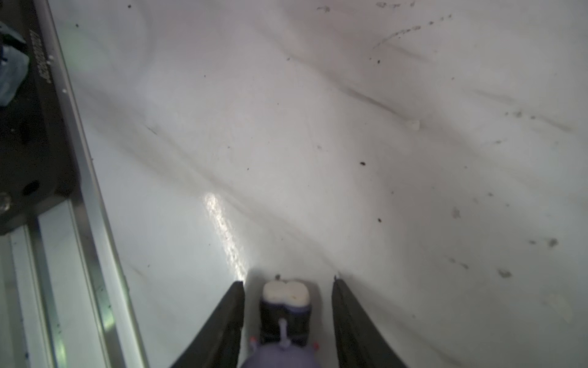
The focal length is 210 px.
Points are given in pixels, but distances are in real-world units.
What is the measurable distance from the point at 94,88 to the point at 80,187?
6.3cm

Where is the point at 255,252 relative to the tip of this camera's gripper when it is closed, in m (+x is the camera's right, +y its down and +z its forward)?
(-0.015, -0.013, 0.011)

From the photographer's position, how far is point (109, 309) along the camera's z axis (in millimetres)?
108

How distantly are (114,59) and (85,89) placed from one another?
26mm

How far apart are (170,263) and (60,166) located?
87mm

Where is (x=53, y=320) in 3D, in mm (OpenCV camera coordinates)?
(-125, 74, 110)

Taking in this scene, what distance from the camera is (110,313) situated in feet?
0.35

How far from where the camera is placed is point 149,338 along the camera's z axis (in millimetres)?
102

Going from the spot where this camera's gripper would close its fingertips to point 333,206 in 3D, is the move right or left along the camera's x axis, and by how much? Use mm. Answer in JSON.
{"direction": "right", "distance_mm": 25}

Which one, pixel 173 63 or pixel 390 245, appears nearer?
pixel 390 245

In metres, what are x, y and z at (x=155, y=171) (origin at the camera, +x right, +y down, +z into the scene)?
(-0.076, -0.001, 0.120)

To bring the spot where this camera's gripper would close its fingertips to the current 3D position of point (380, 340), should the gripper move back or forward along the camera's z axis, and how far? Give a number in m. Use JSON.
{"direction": "back", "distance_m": 0.033}

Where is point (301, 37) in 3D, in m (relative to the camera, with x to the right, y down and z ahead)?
(0.009, -0.079, 0.128)

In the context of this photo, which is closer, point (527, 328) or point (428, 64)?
point (527, 328)

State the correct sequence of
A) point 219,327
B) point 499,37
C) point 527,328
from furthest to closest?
1. point 499,37
2. point 527,328
3. point 219,327

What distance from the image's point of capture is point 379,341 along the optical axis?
6.1 cm

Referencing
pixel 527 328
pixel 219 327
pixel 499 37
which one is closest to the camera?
pixel 219 327

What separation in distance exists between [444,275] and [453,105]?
82 mm

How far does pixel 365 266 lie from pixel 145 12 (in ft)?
0.69

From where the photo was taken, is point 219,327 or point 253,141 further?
point 253,141

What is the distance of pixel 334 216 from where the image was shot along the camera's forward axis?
0.10 meters

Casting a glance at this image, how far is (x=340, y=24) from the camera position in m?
0.13

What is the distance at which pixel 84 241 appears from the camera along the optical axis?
0.12 meters

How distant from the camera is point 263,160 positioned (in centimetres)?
11.5

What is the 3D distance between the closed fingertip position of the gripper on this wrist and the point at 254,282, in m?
0.02

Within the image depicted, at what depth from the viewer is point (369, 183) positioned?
4.19 inches

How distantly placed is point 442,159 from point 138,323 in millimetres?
174
